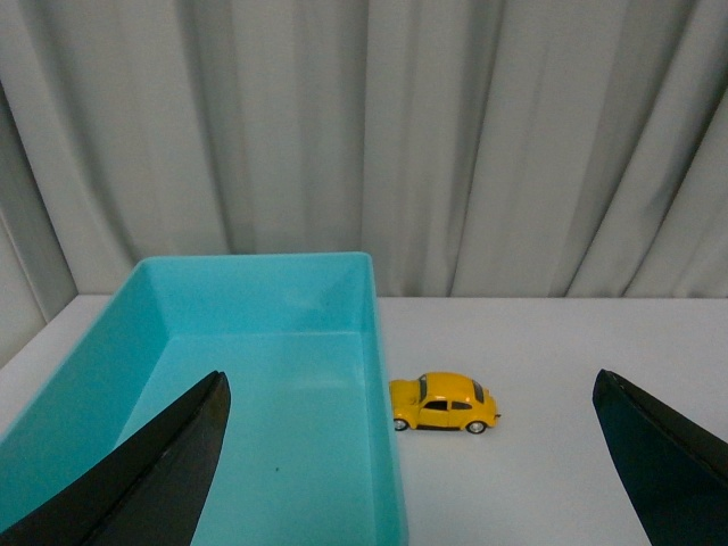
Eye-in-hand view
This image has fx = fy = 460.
(1) Which object, point 383,146 or point 581,240, has more distance to the camera? Tell me briefly.
Solution: Point 581,240 is farther.
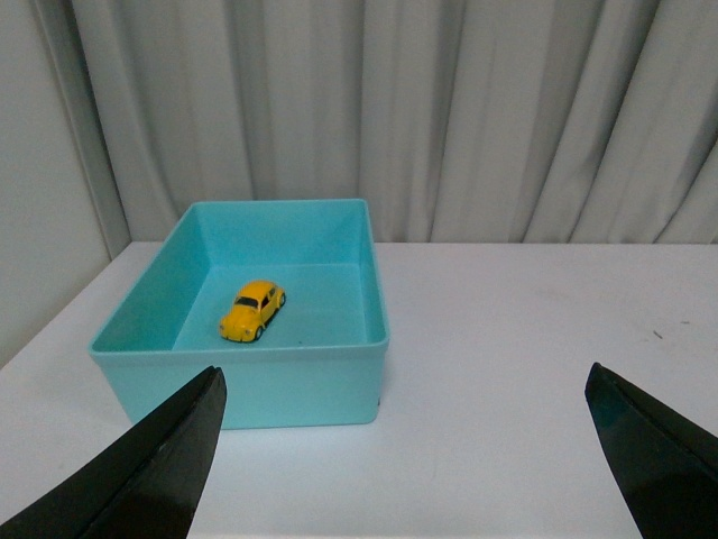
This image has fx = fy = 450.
(2) Which object, point 162,474 or point 178,47, has more distance to the camera? Tell me briefly.
Solution: Point 178,47 is farther.
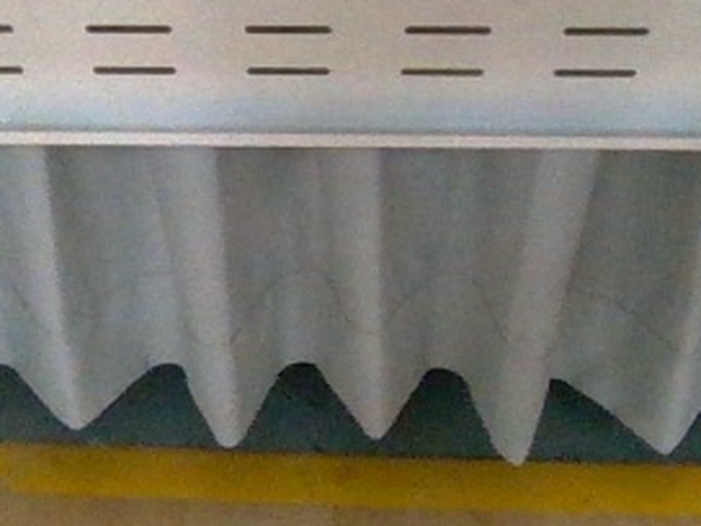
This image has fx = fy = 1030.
(3) Which object, point 194,215 or point 403,107, has more distance to the camera? Tell me briefly.
Solution: Point 194,215 is farther.
